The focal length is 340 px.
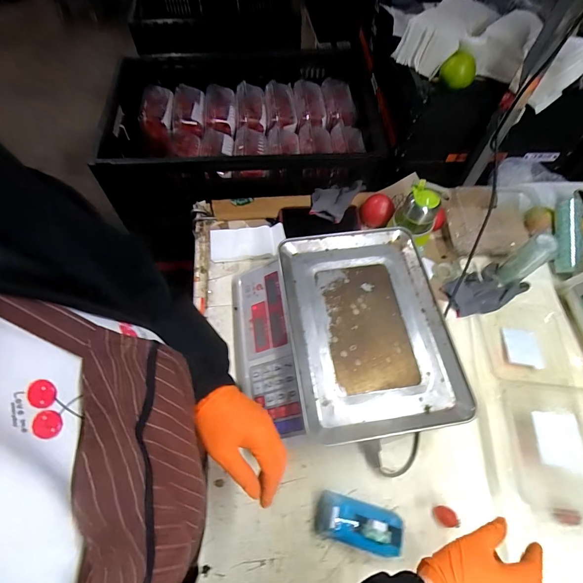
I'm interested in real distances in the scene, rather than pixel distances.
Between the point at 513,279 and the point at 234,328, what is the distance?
545mm

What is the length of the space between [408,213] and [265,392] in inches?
16.08

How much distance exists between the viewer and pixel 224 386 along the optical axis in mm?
379

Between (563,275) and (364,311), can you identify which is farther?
(563,275)

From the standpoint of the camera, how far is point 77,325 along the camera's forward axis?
22.5cm

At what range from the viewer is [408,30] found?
60.6 cm

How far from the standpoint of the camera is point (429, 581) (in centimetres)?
33.4

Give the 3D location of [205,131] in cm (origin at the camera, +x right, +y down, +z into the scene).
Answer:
(-21.3, -39.5, 84.3)

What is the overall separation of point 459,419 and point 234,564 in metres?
0.368

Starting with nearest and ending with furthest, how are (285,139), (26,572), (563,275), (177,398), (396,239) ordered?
1. (26,572)
2. (177,398)
3. (396,239)
4. (563,275)
5. (285,139)

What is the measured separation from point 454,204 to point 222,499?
0.711m

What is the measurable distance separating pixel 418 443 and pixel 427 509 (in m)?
0.090

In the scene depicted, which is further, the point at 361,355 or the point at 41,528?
the point at 361,355

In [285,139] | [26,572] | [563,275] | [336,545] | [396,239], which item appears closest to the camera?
[26,572]

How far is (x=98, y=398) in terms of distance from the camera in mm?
218

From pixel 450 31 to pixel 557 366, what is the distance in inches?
24.69

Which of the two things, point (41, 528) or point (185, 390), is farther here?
point (185, 390)

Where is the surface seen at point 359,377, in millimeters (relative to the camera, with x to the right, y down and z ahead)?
(99, 125, 495)

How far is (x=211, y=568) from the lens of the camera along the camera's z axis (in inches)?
18.37

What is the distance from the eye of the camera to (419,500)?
51.1 centimetres

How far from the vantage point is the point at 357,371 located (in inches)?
19.65

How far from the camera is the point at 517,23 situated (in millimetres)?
570

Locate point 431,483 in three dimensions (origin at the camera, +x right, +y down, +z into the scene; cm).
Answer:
(21.5, 29.5, 52.5)
